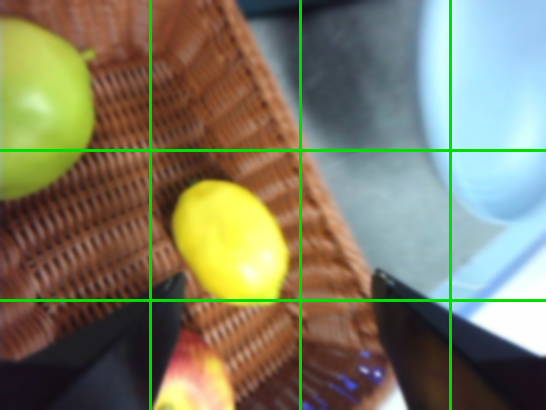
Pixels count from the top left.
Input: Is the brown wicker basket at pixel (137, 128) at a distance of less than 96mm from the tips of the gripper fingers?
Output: no
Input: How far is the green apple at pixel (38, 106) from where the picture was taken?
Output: Maybe 165mm.
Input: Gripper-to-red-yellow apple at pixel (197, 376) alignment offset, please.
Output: Shift 37mm to the left and 61mm down.
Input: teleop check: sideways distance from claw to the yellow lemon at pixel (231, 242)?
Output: Roughly 25mm to the left.
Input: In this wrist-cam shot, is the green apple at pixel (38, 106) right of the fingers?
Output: no
